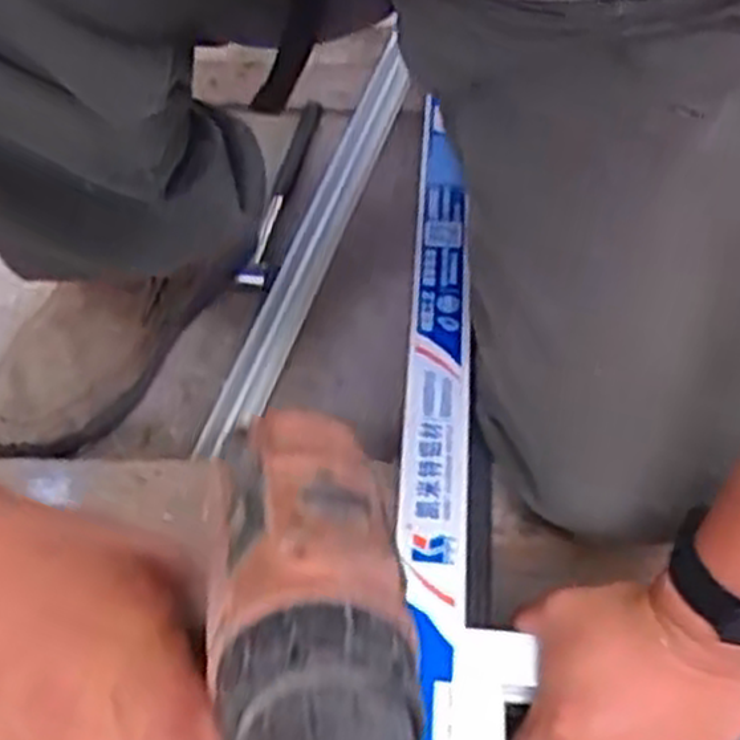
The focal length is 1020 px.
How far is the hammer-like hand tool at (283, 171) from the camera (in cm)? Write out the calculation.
Edges: (258, 111), (264, 291)
Physical size across the view ~ 15.3 cm
Size in pixels = sqrt((264 - 258)**2 + (291 - 111)**2) = 180 px
Depth = focal length * physical size / size in pixels = 1020 * 15.3 / 180 = 86.7 cm
